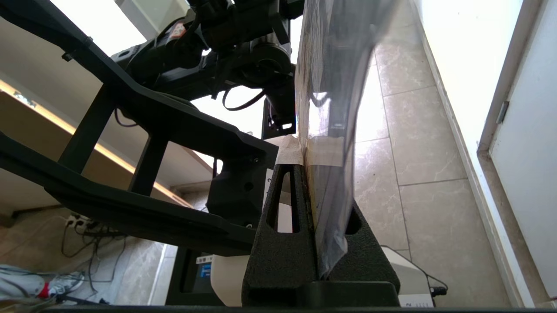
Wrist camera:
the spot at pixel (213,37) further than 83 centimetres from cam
no
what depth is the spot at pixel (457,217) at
roughly 120.3 centimetres
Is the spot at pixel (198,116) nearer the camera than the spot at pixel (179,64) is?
yes
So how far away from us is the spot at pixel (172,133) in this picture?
roughly 21.3 centimetres
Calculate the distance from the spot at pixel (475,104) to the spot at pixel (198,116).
roughly 117.7 centimetres
